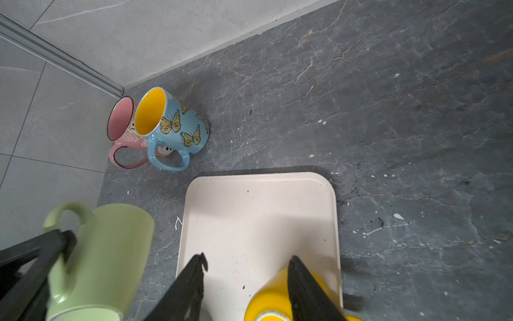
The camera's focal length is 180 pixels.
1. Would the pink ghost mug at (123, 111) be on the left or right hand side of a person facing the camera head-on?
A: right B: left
A
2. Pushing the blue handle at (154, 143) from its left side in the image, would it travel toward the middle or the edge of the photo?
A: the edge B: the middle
B
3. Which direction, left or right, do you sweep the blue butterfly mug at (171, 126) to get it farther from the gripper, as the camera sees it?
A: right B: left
B
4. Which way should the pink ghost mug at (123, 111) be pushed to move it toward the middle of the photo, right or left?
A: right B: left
A
